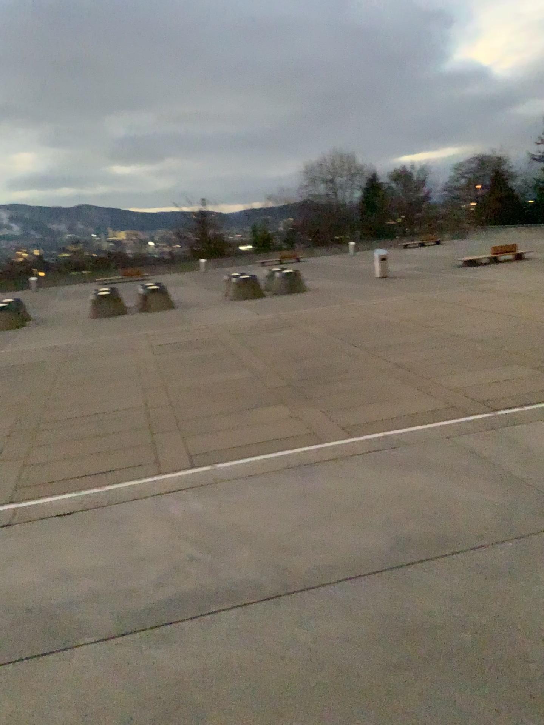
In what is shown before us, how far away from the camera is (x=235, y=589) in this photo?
9.12ft

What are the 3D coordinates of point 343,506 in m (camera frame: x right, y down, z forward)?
(0.42, 0.89, 3.50)

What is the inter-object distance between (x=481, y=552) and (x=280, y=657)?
1.13 meters

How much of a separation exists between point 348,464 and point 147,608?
186cm

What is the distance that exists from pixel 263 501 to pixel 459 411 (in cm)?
204

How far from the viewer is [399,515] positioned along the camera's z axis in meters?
3.32

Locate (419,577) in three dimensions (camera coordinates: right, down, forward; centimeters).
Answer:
(67, 101, 271)

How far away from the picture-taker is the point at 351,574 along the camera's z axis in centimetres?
280

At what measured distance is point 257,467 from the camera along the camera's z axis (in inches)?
168

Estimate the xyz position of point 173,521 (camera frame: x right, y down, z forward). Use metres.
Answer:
(-0.58, 0.98, 3.55)

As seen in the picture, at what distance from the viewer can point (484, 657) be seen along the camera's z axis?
2.20 m

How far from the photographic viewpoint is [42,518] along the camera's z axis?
375 cm

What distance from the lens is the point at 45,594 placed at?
289cm

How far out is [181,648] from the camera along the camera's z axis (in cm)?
241

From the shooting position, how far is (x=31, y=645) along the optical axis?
2525 millimetres

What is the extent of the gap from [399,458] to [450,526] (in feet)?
3.34

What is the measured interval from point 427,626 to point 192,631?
3.15 ft
